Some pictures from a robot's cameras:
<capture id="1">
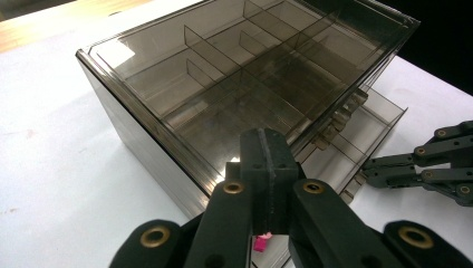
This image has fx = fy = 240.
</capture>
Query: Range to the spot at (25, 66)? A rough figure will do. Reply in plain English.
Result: 10 in, roughly.
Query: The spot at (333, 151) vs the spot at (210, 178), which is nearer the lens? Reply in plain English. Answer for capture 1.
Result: The spot at (210, 178).
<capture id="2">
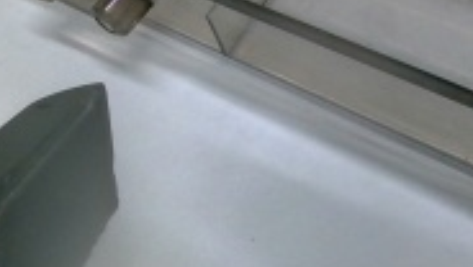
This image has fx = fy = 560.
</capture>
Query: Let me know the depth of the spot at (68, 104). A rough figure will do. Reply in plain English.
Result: Close to 3 in.
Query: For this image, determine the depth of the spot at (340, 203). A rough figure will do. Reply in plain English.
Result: 5 in or so.
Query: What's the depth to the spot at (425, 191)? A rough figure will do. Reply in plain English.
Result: Somewhere near 5 in.
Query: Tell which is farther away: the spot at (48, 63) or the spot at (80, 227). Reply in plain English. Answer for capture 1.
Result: It would be the spot at (48, 63).
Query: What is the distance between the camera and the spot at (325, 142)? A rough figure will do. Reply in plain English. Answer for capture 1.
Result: I'd say 7 in.
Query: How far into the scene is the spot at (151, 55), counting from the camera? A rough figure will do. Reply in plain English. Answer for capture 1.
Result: Roughly 7 in.
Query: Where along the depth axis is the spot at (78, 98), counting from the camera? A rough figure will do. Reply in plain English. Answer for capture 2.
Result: Estimated at 3 in.
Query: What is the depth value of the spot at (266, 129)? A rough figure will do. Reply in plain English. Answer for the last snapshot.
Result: I'd say 5 in.
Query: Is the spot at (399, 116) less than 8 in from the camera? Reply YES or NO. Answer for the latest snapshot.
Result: YES
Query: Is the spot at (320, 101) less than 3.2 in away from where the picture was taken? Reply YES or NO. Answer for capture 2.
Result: NO
